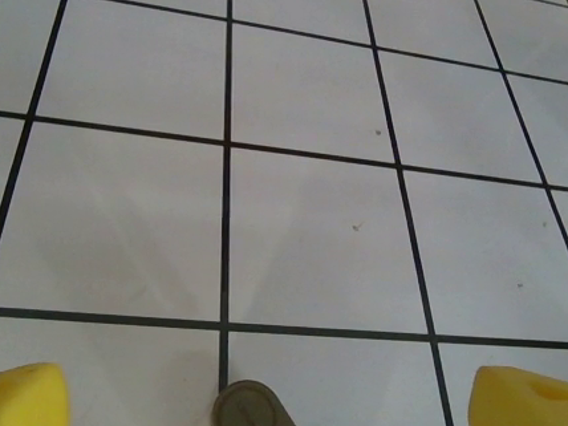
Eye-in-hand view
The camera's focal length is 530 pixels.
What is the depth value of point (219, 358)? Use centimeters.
21.9 cm.

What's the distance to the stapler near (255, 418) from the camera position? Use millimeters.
184 mm.

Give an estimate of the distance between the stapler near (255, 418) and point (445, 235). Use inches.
6.0 in.

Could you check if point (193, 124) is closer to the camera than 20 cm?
No.

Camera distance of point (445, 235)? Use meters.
0.286 m.

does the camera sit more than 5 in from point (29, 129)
Yes.

